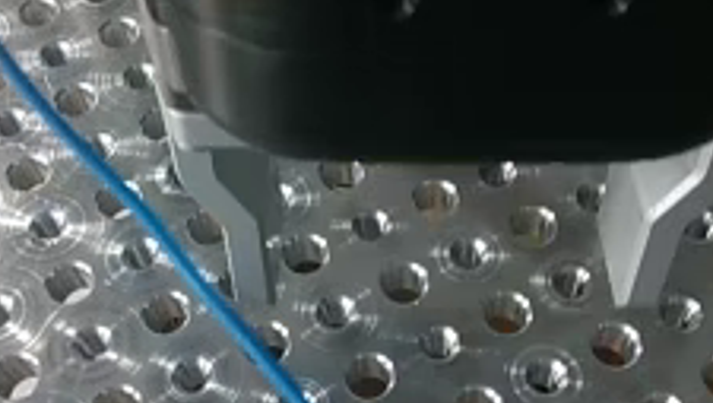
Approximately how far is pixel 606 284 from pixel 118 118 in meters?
0.106

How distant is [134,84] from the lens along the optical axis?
212mm

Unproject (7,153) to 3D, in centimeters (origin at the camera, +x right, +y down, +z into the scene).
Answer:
(-7.2, -1.0, 20.1)

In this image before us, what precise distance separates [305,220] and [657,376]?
0.072m

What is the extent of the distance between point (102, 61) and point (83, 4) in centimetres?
1.8

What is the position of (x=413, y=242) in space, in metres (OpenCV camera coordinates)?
(0.011, 0.008, 0.186)

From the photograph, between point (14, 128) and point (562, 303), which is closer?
point (562, 303)

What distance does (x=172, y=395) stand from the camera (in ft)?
0.562

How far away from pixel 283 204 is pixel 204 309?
27 mm

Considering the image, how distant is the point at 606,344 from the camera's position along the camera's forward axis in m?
0.178

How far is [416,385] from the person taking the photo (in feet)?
0.559

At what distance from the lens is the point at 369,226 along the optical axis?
0.191 metres

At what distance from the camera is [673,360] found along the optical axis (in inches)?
6.73

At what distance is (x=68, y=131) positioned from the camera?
0.664 ft

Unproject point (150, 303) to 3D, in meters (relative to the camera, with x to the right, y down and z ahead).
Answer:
(-0.039, 0.019, 0.182)

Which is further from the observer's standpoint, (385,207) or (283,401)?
(385,207)

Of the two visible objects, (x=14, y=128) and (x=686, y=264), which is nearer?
(x=686, y=264)

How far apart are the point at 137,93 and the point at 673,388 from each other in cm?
12.4

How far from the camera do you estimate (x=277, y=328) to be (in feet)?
0.585

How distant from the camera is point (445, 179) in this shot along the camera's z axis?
19.4 cm

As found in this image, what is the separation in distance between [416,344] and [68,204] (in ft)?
0.249
